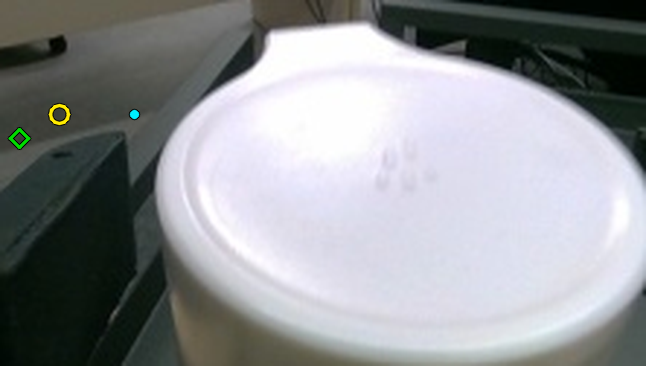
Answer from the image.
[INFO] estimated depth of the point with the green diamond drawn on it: 1.70 m
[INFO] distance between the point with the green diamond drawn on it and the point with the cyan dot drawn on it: 0.32 m
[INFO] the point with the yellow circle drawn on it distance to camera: 1.79 m
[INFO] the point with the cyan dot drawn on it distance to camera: 1.80 m
